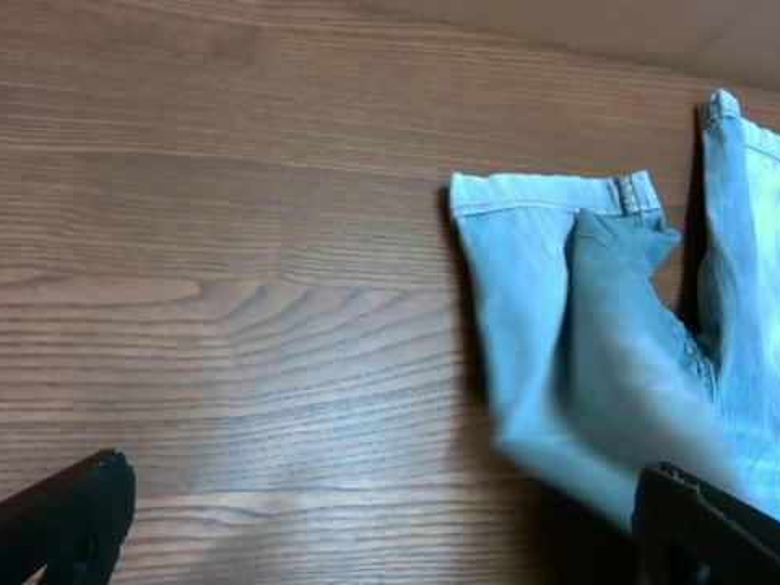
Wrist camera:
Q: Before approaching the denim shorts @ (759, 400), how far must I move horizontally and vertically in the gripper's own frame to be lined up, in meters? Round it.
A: right: 0.27 meters and down: 0.17 meters
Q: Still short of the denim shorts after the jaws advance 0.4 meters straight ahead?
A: no
